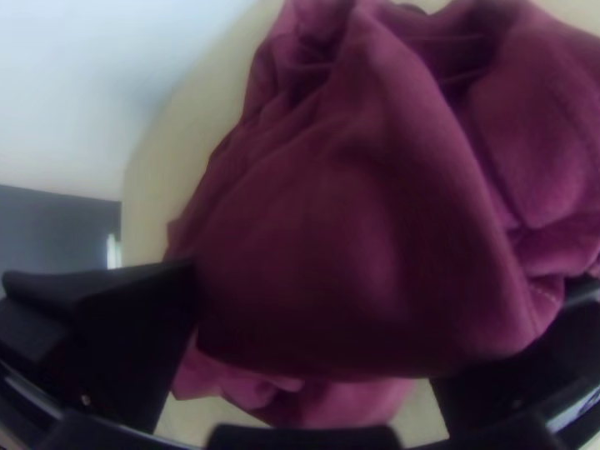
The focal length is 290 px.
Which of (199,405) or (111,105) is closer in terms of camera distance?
(199,405)

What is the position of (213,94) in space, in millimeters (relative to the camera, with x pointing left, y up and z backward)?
(88, 129, -257)

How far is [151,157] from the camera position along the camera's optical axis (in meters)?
0.417

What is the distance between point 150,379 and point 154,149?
1.385 ft

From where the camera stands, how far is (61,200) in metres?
1.129

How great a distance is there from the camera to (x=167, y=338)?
77mm

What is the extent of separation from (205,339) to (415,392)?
3.40 inches

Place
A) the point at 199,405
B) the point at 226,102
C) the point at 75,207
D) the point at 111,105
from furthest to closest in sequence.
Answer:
the point at 75,207
the point at 111,105
the point at 199,405
the point at 226,102

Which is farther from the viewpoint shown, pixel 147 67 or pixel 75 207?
pixel 75 207

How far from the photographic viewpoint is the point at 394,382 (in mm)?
98

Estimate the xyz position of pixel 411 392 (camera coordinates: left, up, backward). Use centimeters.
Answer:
(-4.5, -7.1, -9.8)

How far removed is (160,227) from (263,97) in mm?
281

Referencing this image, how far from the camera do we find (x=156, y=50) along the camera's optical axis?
1.259 feet

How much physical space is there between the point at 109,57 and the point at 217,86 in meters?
0.328

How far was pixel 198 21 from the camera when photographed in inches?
13.42

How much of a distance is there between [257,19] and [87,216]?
5.039 feet

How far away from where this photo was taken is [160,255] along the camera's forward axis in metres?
0.346

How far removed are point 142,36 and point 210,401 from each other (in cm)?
52.3

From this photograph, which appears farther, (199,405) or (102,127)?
(102,127)

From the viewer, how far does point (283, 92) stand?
11.7cm

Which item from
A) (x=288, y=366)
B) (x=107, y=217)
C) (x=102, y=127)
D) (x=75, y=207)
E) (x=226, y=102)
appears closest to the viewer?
(x=288, y=366)

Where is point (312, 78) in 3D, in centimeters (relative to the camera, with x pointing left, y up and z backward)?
(-0.5, 6.0, -10.8)

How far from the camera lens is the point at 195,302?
9.6 cm
